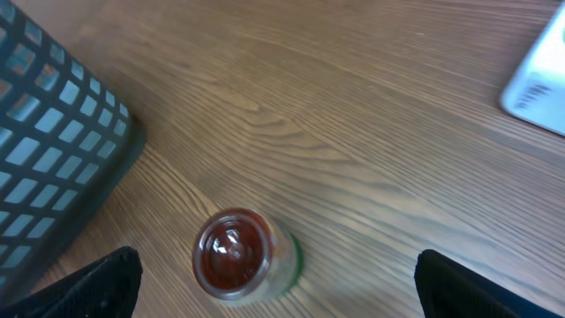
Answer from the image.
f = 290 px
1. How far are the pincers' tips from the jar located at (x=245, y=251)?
Approximately 10.5 centimetres.
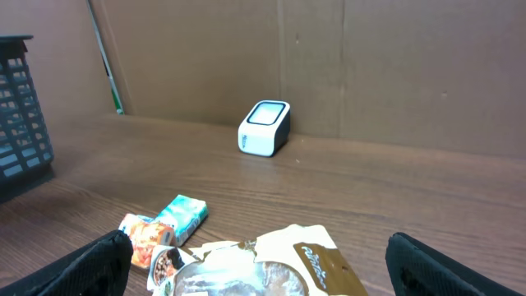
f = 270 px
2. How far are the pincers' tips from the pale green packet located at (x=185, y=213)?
Approximately 30.7 centimetres.
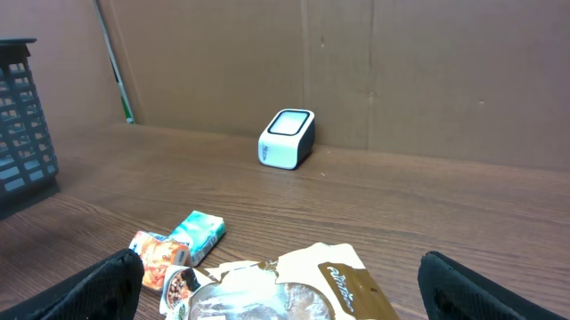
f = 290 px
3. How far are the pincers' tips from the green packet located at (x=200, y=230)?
Approximately 30.7 centimetres.
